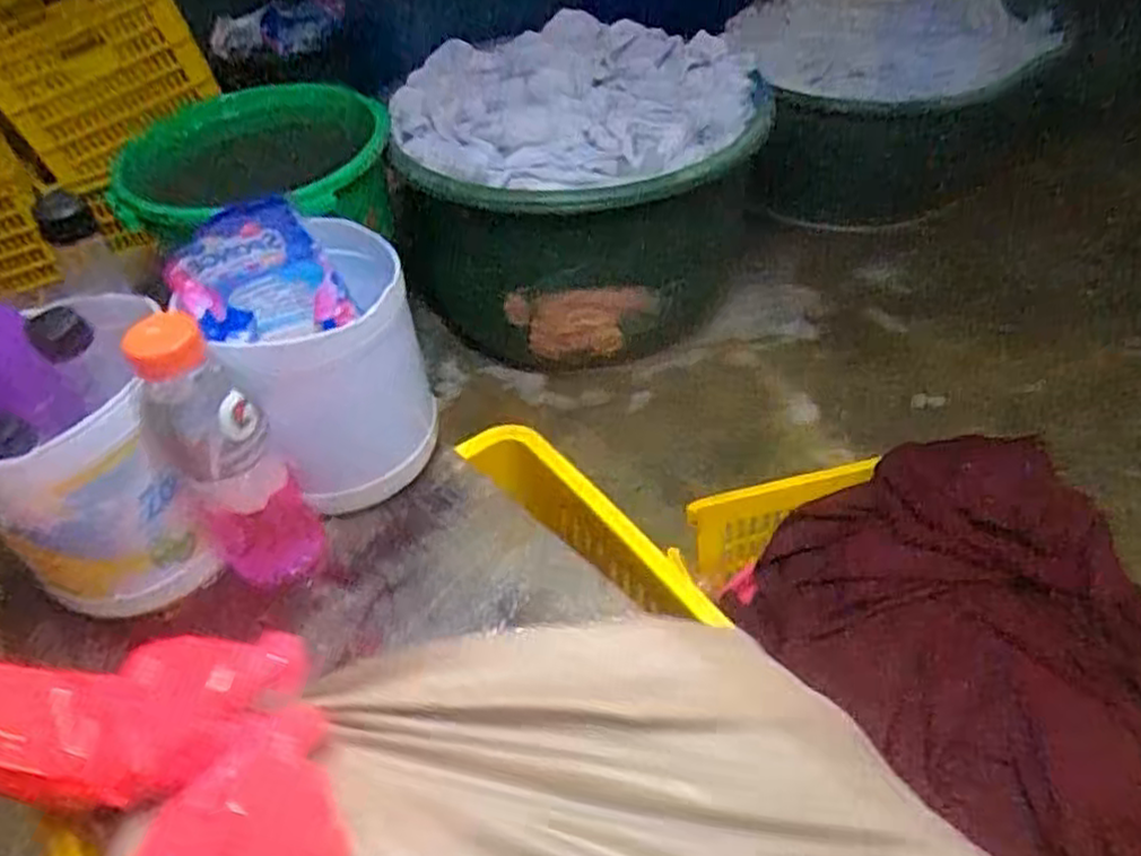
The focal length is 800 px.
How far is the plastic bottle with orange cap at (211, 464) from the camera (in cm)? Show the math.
Edge pixels: (145, 318), (294, 579)
Actual size ≈ 19.2 cm
Apparent size = sqrt((294 - 145)^2 + (579 - 318)^2) = 301 px
Depth = focal length * actual size / apparent size = 800 * 19.2 / 301 = 51.0 cm
